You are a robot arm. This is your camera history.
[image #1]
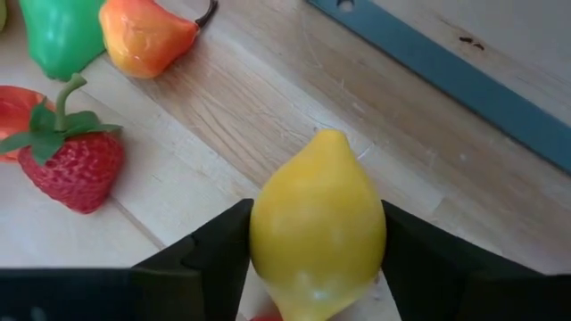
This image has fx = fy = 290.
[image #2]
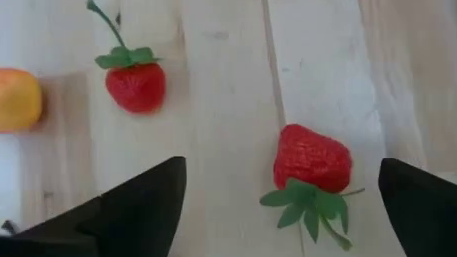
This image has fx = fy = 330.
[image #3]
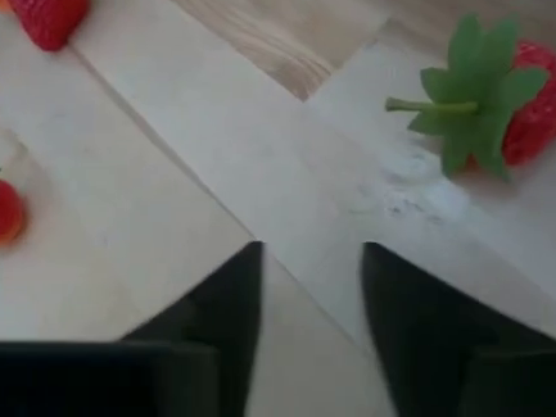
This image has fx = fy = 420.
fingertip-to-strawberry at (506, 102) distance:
5.8 cm.
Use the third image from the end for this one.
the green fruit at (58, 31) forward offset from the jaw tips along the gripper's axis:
3.8 cm.
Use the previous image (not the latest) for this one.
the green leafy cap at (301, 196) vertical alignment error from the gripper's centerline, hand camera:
2.4 cm down.
